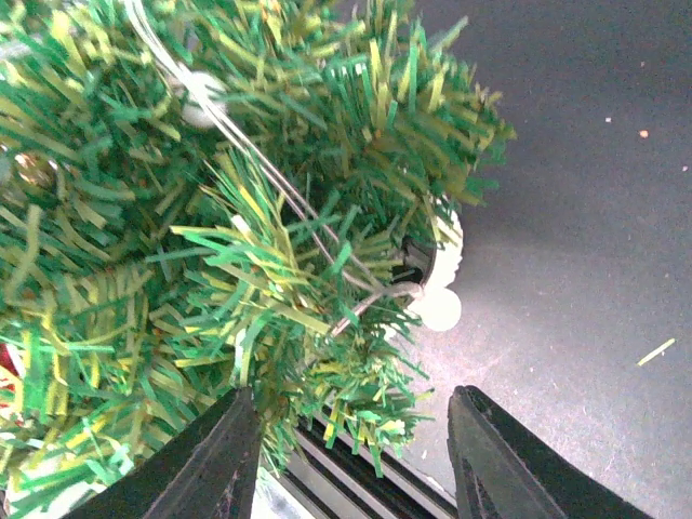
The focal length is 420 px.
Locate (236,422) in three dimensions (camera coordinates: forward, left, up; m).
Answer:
(0.080, 0.020, -0.030)

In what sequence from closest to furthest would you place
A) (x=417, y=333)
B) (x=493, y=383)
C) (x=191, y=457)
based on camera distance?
(x=191, y=457)
(x=493, y=383)
(x=417, y=333)

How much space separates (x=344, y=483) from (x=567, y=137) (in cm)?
30.5

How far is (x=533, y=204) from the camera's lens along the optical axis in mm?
262

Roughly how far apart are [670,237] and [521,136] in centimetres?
10.0

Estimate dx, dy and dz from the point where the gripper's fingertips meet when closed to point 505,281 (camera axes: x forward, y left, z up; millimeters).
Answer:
(177, -103, 20)

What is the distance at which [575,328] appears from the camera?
0.25m

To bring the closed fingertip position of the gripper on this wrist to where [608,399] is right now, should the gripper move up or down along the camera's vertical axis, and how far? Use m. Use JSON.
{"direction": "down", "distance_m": 0.048}

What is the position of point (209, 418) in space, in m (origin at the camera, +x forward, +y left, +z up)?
(0.074, 0.023, -0.028)

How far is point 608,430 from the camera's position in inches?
9.64

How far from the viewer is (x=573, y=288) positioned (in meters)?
0.25

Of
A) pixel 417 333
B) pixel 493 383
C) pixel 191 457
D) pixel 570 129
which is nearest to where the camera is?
pixel 191 457

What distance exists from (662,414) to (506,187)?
0.15 meters

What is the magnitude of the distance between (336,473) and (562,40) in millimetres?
351

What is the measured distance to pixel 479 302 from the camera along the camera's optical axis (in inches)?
11.10

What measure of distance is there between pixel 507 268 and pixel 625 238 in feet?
0.22

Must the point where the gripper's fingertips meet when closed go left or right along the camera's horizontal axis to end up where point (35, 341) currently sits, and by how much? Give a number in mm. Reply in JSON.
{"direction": "left", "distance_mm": 89}

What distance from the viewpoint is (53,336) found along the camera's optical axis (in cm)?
11.7

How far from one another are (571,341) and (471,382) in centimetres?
6.9

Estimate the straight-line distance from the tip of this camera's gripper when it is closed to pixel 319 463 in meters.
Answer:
0.30

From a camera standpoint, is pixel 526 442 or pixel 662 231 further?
pixel 662 231

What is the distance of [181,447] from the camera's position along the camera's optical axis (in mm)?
64

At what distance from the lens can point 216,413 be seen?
7.6 cm

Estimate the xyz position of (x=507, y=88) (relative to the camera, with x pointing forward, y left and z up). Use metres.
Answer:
(0.267, -0.105, 0.110)

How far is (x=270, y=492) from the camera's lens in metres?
0.39

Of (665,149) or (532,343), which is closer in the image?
(665,149)

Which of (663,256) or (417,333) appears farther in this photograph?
(417,333)
